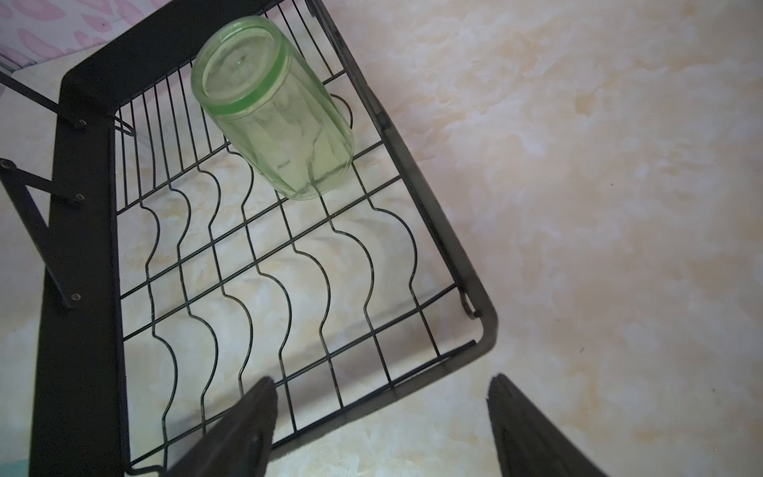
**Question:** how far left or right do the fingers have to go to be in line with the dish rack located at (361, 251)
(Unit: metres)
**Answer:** Left: 0.015 metres

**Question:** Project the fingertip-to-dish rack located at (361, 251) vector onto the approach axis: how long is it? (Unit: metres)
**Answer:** 0.129 metres

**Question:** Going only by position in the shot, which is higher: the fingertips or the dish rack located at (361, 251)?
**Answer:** The dish rack located at (361, 251)

